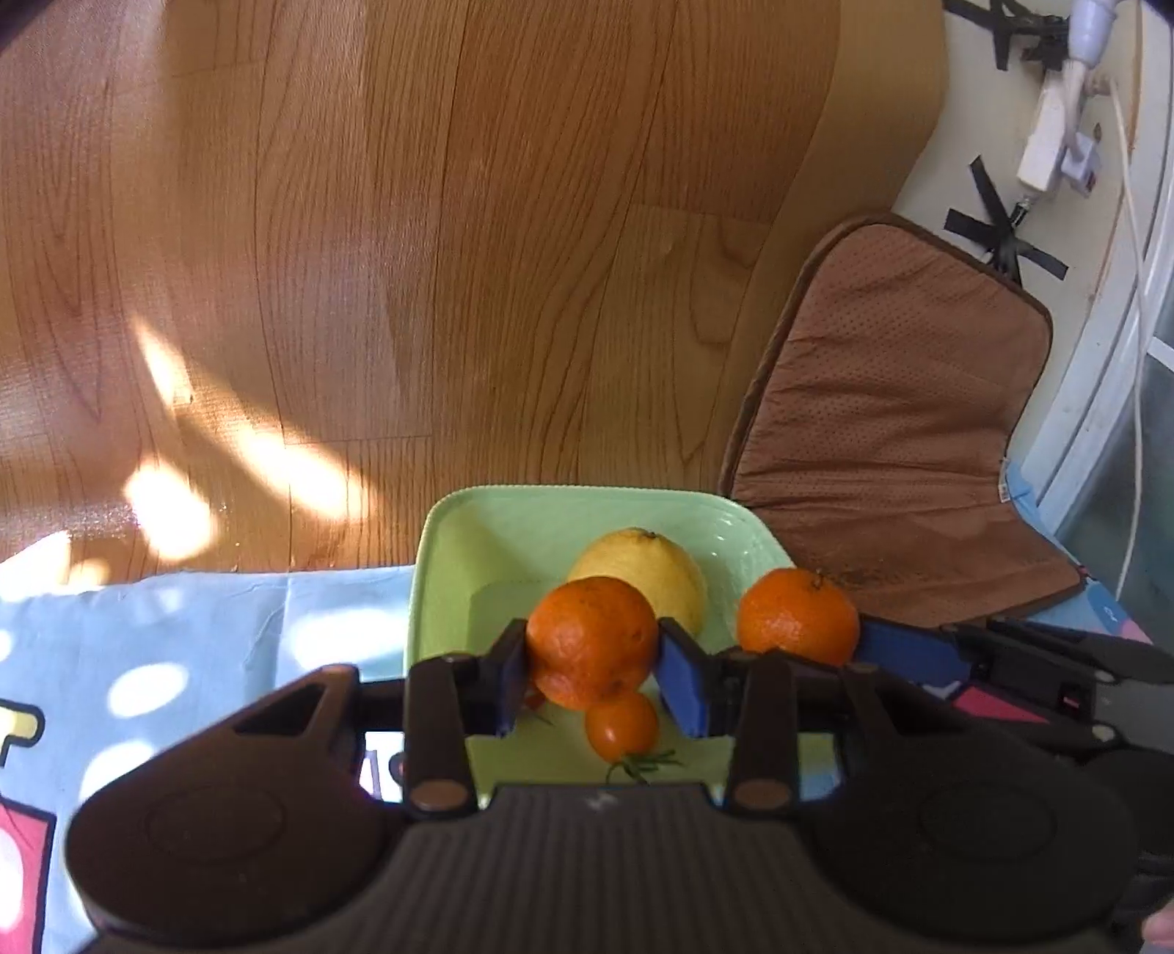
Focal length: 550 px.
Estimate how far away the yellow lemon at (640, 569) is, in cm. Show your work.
Actual size ≈ 5.7 cm
Endpoints: (586, 546), (706, 597)
Size in the image = √((706 - 586)² + (597 - 546)²) = 130 px
Depth = focal length × actual size / size in the image = 550 × 5.7 / 130 = 24.1 cm
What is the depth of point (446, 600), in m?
0.232
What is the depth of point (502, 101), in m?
0.183
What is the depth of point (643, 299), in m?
0.282
